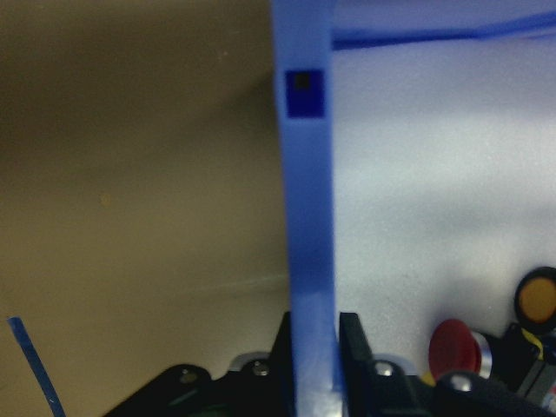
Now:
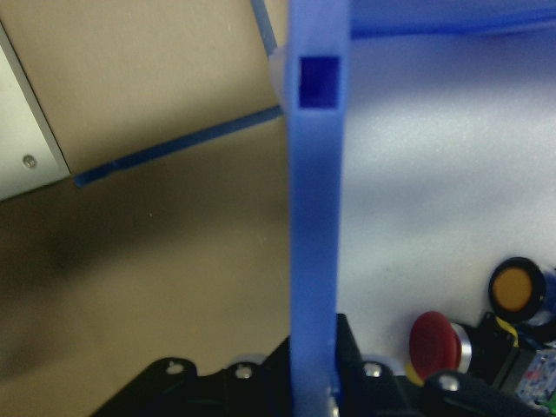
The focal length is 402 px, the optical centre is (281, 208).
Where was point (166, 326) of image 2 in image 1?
[78, 225]
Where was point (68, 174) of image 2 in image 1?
out of view
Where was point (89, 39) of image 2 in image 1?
out of view
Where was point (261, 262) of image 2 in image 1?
[226, 140]
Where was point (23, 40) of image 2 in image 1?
out of view
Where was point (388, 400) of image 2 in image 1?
on the gripper
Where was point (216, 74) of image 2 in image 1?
out of view
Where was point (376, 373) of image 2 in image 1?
on the gripper
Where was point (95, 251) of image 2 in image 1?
out of view
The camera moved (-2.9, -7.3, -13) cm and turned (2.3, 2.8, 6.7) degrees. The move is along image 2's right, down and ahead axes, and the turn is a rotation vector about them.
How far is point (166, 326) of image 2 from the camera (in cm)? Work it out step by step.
Same point in image 1: (78, 225)
Lens distortion: small
Corrected for the turn = (78, 225) rotated by (-2.3, -2.8, -6.7) degrees = (56, 267)
Disparity in x = 56 - 166 = -110 px
Pixels from centre = 56 - 281 = -225 px
Depth = (focal length * move right - pixels from centre * move ahead) / disparity = (402 * (-2.9) - (-225) * (-13)) / (-110) = (-1165.8 - 2925) / (-110) = -4090.8 / (-110) = 37.2 cm
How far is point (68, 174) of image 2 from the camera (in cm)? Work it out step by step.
Same point in image 1: out of view, so can't triangulate
Depth: about 32.8 cm
